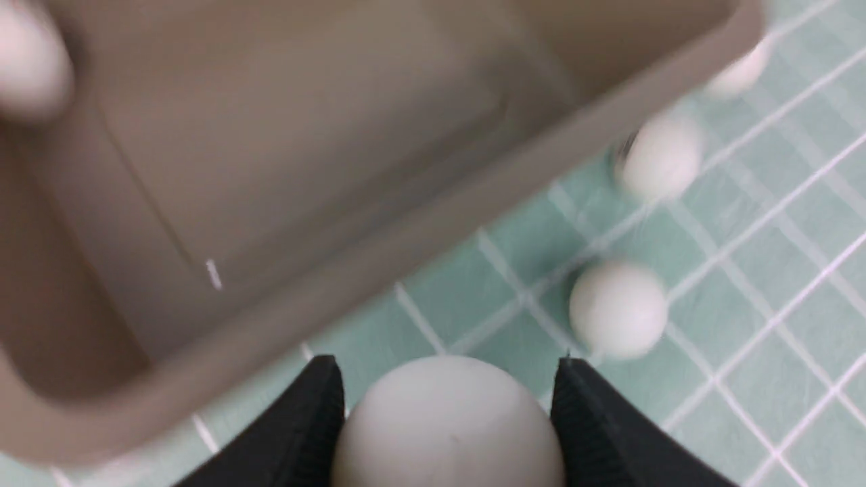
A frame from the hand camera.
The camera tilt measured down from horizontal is 66°.
